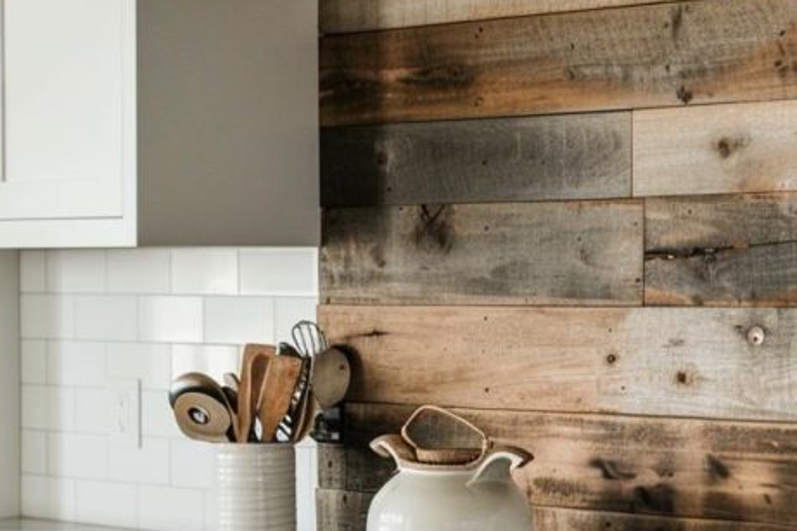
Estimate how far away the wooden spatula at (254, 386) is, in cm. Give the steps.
Edge pixels: (259, 344), (242, 443)
True size ≈ 14.9 cm
Apparent size = √((259 - 242)² + (443 - 344)²) = 100 px
Focal length ≈ 2140 px
Depth = focal length · true size / apparent size = 2140 · 14.9 / 100 = 318.9 cm
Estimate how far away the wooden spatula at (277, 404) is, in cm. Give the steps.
Edge pixels: (283, 353), (273, 443)
True size ≈ 13.2 cm
Apparent size = √((283 - 273)² + (443 - 353)²) = 91 px
Depth = focal length · true size / apparent size = 2140 · 13.2 / 91 = 310.4 cm
